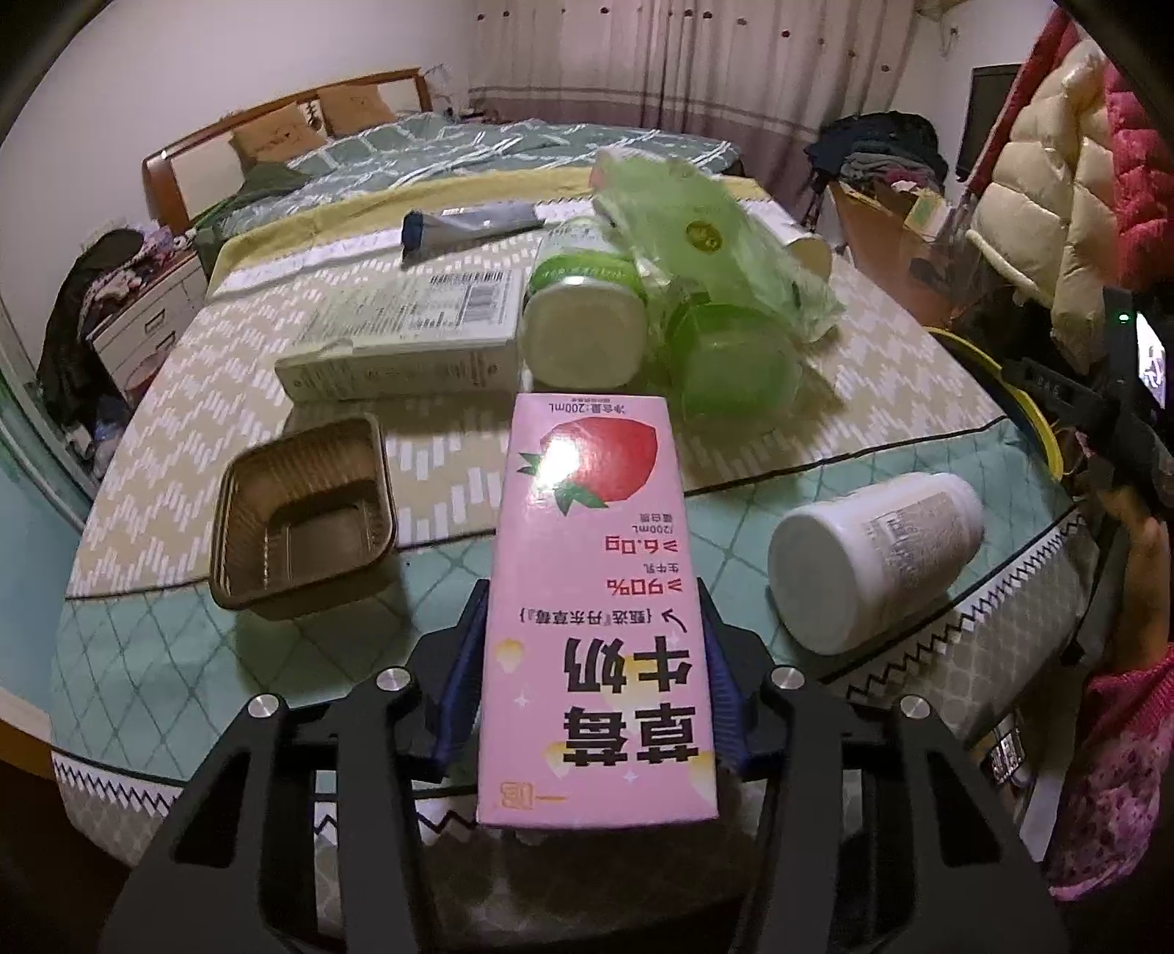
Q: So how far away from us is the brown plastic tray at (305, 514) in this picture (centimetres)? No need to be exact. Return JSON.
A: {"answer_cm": 16}
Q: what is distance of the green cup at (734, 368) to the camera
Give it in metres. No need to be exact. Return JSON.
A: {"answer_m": 0.17}
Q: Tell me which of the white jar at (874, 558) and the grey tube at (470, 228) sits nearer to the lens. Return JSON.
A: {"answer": "white jar"}
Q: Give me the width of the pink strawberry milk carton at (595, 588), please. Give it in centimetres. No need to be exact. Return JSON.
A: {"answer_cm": 5}
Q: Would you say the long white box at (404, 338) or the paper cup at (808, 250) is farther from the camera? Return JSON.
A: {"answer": "paper cup"}
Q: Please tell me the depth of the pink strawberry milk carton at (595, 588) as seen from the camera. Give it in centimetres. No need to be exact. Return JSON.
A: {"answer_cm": 10}
